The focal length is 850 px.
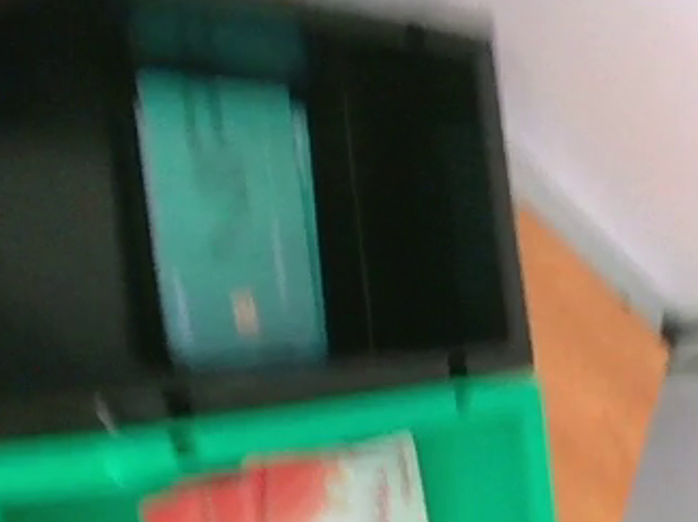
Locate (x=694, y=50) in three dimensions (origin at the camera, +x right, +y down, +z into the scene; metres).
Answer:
(0.138, -0.084, 0.324)

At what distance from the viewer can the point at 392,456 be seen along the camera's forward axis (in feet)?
0.939

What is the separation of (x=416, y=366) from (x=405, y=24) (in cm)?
10.7

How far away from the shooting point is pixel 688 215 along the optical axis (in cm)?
40.8

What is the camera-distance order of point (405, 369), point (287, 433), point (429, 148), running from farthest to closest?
point (429, 148) > point (405, 369) > point (287, 433)

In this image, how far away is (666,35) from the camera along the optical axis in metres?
0.325

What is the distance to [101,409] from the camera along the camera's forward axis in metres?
0.200

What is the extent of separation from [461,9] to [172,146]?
0.150 meters

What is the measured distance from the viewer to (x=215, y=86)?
290 millimetres

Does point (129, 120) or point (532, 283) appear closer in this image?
point (129, 120)

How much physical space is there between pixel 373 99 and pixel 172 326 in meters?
0.105

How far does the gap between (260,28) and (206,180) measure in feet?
0.179

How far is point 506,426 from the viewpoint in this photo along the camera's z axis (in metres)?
0.269

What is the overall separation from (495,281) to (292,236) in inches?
2.87

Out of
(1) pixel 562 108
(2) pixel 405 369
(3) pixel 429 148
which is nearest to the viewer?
(2) pixel 405 369

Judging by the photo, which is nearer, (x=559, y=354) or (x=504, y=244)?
(x=504, y=244)

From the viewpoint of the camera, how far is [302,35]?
26.3 cm

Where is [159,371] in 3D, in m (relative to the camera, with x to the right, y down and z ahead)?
(-0.057, 0.034, 0.265)

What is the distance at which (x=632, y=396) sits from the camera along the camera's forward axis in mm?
430

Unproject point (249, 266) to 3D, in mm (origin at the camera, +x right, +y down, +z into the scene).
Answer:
(-32, 2, 286)

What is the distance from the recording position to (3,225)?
0.832 feet

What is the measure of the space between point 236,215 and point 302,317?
0.041 metres

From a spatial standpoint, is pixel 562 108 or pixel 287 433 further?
pixel 562 108
